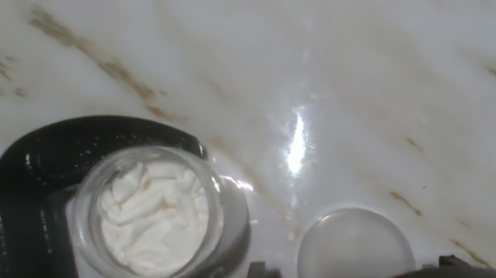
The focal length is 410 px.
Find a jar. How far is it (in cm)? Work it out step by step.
Location: (225, 198)
Endpoints: (90, 170), (216, 264)
Span in the image = sqrt((216 - 90)^2 + (264 - 170)^2) = 157 px
True span: about 7.4 cm
Depth = focal length * true span / span in the image = 410 * 7.4 / 157 = 19.3 cm
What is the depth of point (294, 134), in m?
0.255
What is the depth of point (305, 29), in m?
0.261
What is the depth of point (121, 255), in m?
0.200
